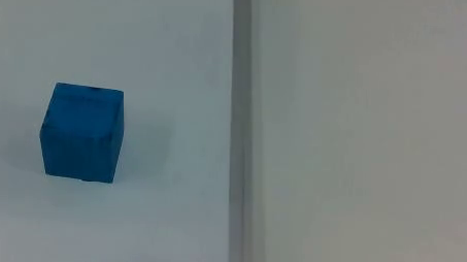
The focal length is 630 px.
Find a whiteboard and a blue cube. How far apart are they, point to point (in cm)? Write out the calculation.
Whiteboard: at (25, 24), depth ~ 56.3 cm
Blue cube: at (81, 132), depth ~ 41.7 cm
Difference in the image plane ~ 11.9 cm
Depth difference = 56.3 - 41.7 = 14.6 cm
Straight-line distance = sqrt(difference in the image plane**2 + depth difference**2) = sqrt(11.9**2 + 14.6**2) = 18.8 cm
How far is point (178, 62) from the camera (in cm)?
53.3
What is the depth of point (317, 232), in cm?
43.1
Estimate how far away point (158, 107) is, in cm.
50.0
